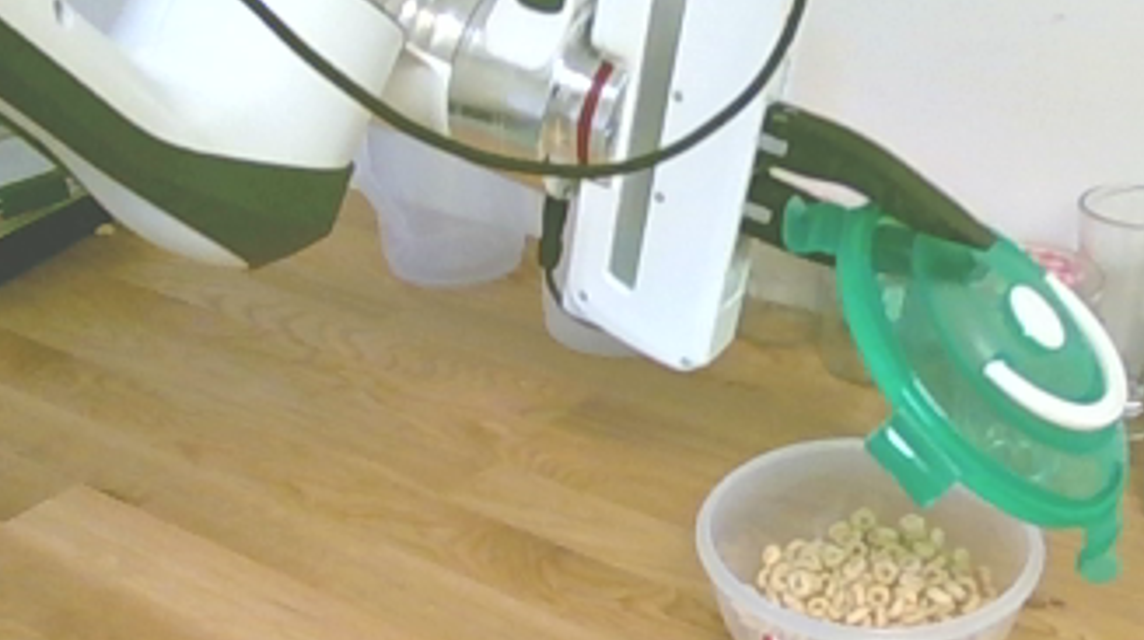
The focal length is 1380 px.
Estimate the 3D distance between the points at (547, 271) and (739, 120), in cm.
13.7
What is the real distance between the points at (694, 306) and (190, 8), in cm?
22.9
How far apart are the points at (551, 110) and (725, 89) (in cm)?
7.5
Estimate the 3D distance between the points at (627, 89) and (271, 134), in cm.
14.4
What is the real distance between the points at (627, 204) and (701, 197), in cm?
3.8
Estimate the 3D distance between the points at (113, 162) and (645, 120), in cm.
20.6
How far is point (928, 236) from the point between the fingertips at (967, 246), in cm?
1.8
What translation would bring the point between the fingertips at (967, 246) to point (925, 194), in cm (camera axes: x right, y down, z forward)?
-1.7, -2.1, -0.2
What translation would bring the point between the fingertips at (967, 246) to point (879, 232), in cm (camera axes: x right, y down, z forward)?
-3.5, -0.6, 0.2
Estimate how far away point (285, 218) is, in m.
0.506
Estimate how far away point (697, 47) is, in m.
0.536
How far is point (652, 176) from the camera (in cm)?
57.3
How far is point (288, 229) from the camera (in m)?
0.509
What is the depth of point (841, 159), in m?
0.544
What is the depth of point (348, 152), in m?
0.531
